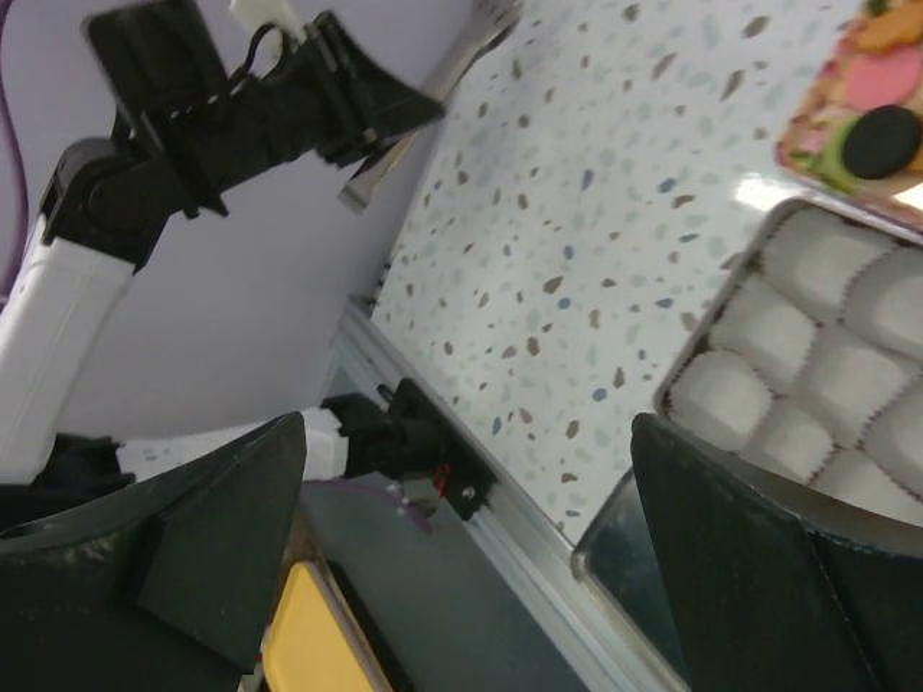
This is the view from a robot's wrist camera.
- The black cookie near (x=883, y=140) never gets reached by a sideways scan starting at the image centre if the scan goes which way, left or right?
[1] left [2] right
- 1
- A person stands in front of the camera, facing it. Which of their hands, left or right, is farther from the orange cookie near (x=891, y=29)?
[1] right [2] left
- 1
